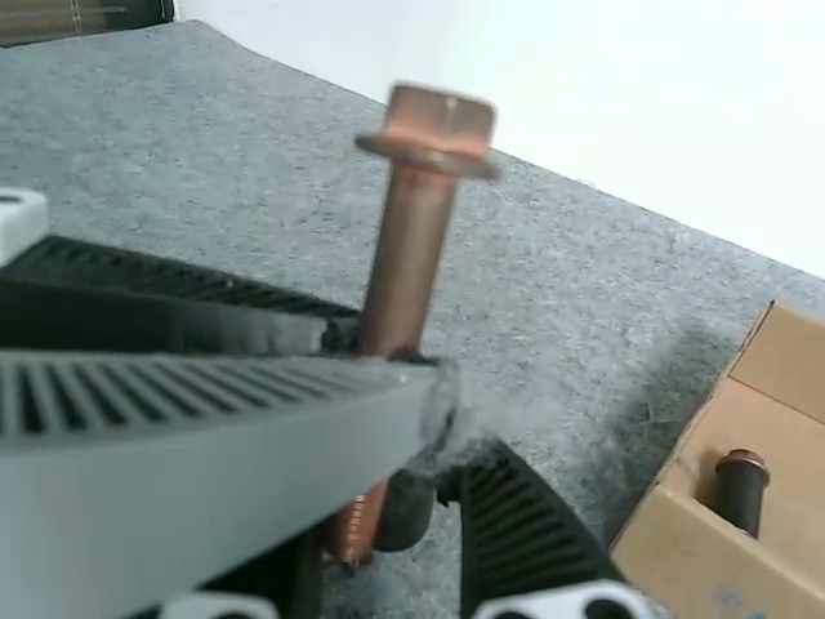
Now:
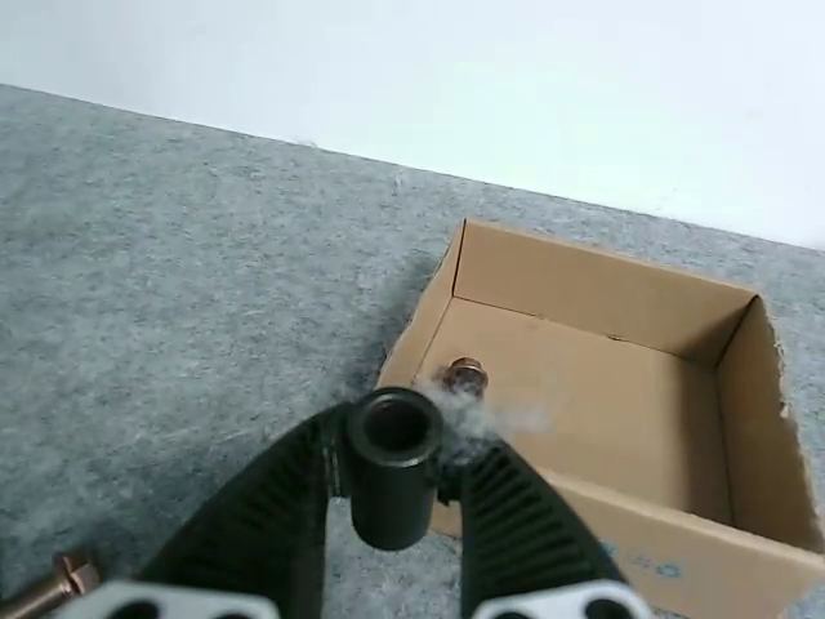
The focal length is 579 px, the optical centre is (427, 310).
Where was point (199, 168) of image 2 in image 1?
[483, 187]
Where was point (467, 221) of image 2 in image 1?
[774, 304]
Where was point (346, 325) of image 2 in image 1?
[610, 375]
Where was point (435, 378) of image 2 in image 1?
[702, 461]
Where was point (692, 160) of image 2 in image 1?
out of view
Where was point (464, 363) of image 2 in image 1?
[746, 455]
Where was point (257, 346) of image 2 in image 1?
[523, 372]
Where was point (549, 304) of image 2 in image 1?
out of view
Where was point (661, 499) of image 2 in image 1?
out of view
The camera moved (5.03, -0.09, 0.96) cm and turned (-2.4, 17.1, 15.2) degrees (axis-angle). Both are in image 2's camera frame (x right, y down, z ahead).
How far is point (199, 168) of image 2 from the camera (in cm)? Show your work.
In image 1: (483, 187)
Lens distortion: small
Corrected for the turn = (483, 187) rotated by (2.4, -17.1, -15.2) degrees = (271, 171)
Shift in x = 271 - 199 = 72 px
Pixels from centre = 271 - 427 = -156 px
Depth = (focal length · move right - pixels from centre · move ahead) / shift = (579 · 5.03 - (-156) · 0.96) / 72 = (2912.37 - (-149.76)) / 72 = 3062.13 / 72 = 42.5 cm
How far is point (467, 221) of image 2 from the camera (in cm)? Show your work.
In image 1: (774, 304)
Lens distortion: small
Corrected for the turn = (774, 304) rotated by (2.4, -17.1, -15.2) degrees = (557, 222)
Shift in x = 557 - 467 = 90 px
Pixels from centre = 557 - 427 = 130 px
Depth = (focal length · move right - pixels from centre · move ahead) / shift = (579 · 5.03 - 130 · 0.96) / 90 = (2912.37 - 124.8) / 90 = 2787.57 / 90 = 31.0 cm
